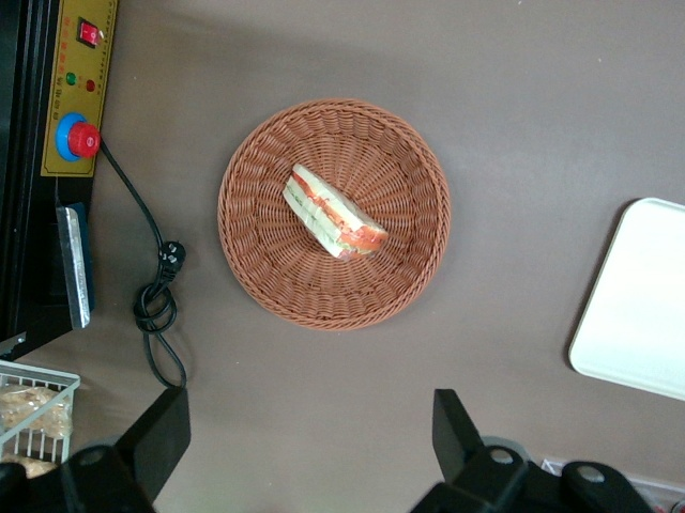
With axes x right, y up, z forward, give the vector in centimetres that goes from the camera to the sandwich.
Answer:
(-1.4, 5.6, 46.7)
